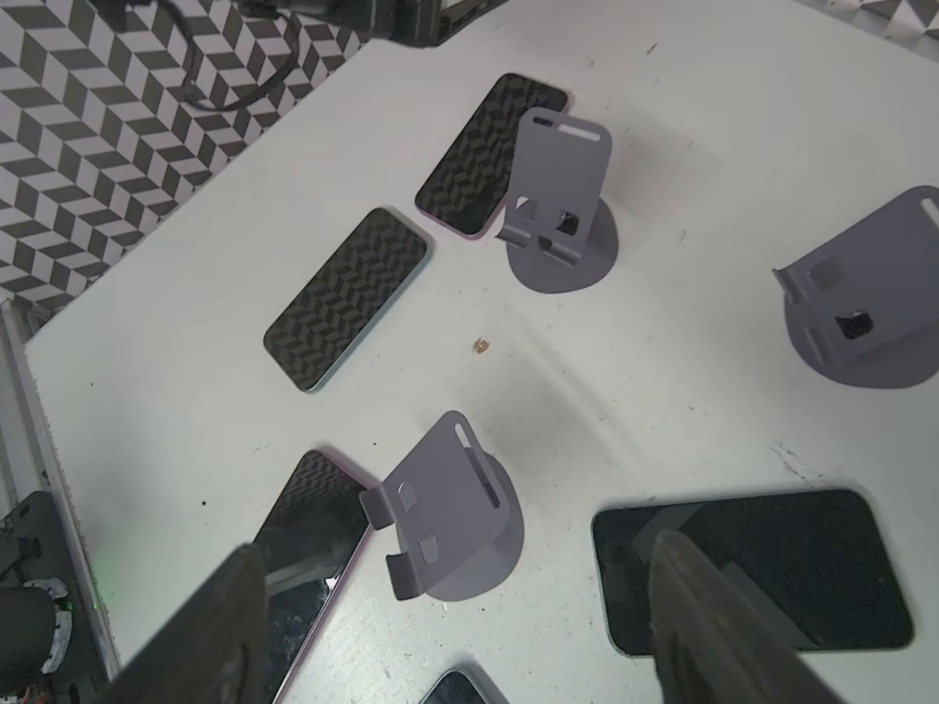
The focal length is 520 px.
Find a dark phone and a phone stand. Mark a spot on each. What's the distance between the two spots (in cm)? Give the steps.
Dark phone: pixel (358, 279), depth: about 43.1 cm
Phone stand: pixel (445, 494), depth: about 26.4 cm
Gap across the image: about 11.9 cm
Depth gap = 43.1 - 26.4 = 16.7 cm
Straight-line distance = sqrt(gap across the image^2 + depth gap^2) = sqrt(11.9^2 + 16.7^2) = 20.5 cm
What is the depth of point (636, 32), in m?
0.474
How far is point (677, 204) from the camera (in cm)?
38.9
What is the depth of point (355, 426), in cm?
38.5
